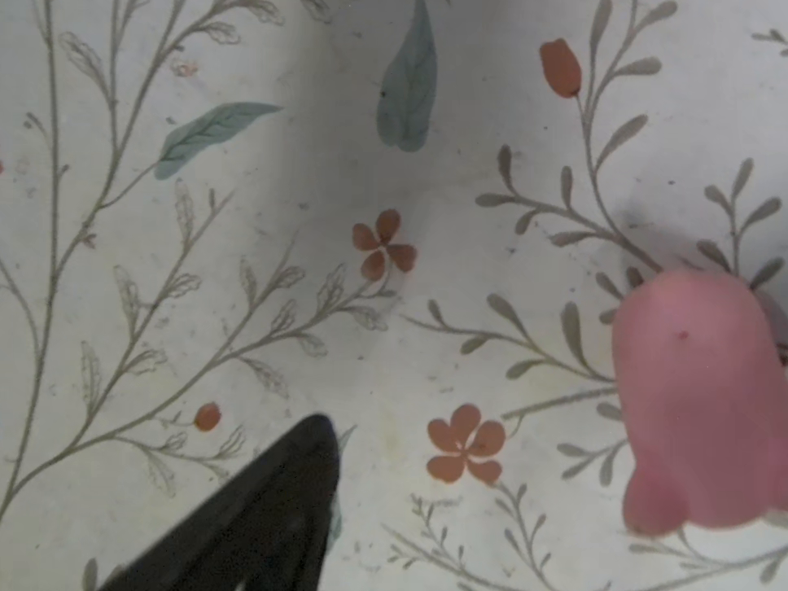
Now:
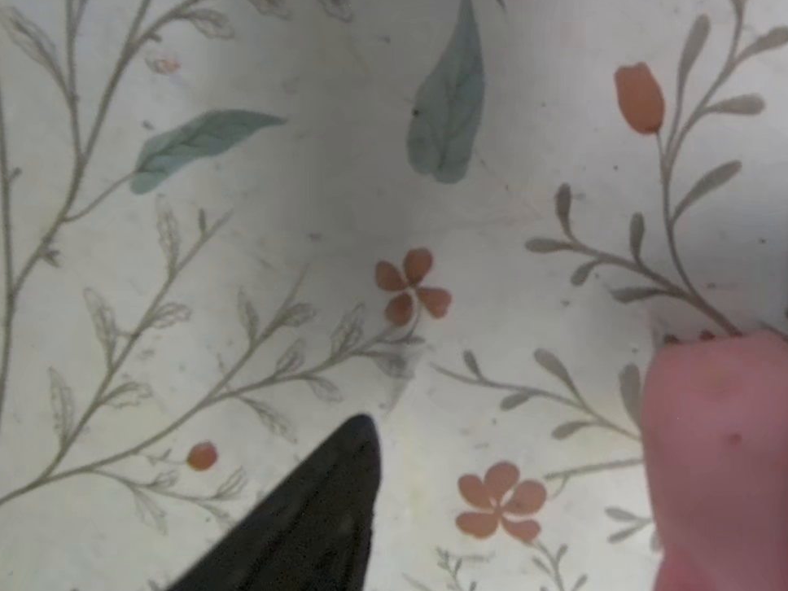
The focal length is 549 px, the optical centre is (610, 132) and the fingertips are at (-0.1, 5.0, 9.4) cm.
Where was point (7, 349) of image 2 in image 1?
[48, 326]
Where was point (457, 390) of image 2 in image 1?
[423, 338]
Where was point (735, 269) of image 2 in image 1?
[651, 209]
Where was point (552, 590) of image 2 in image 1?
[515, 532]
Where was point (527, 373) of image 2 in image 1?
[483, 318]
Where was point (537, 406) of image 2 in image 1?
[493, 348]
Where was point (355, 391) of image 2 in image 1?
[337, 345]
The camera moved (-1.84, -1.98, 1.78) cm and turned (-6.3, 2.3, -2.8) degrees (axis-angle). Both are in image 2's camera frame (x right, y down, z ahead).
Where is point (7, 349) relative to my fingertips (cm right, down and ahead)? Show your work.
Same point in image 1: (48, 326)
Lens distortion: small
Without the rotation = (48, 326) rotated by (6.3, -2.3, 2.8) degrees = (11, 239)
Parallax in y = 239 − 349 = -110 px
Pixels from centre = 239 − 132 = 107 px
Depth = (focal length × move down − pixels from centre × move ahead) / parallax = (549 × (-1.98) − 107 × 1.78) / (-110) = (-1087.02 − 190.46) / (-110) = -1277.48 / (-110) = 11.6 cm
Right of the camera ≈ -12.8 cm
Down from the camera ≈ 4.3 cm
From the fingertips = (right, down, depth) − fingertips = (-12.8, 4.3, 11.6) − (-0.1, 5.0, 9.4) = (-12.7, -0.7, 2.2) cm
If I closed now, would that point be between the fingertips? no
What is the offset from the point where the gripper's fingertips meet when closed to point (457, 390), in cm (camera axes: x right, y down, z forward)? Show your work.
Same point in image 1: (423, 338)
Lens distortion: small
Without the rotation = (423, 338) rotated by (6.3, -2.3, 2.8) degrees = (397, 264)
Parallax in y = 264 − 390 = -126 px
Pixels from centre = 264 − 132 = 132 px
Depth = (focal length × move down − pixels from centre × move ahead) / parallax = (549 × (-1.98) − 132 × 1.78) / (-126) = (-1087.02 − 234.96) / (-126) = -1321.98 / (-126) = 10.5 cm
Right of the camera ≈ -2.9 cm
Down from the camera ≈ 4.6 cm
From the fingertips = (right, down, depth) − fingertips = (-2.9, 4.6, 10.5) − (-0.1, 5.0, 9.4) = (-2.8, -0.4, 1.1) cm
If I closed now, would that point be between the fingertips? maybe
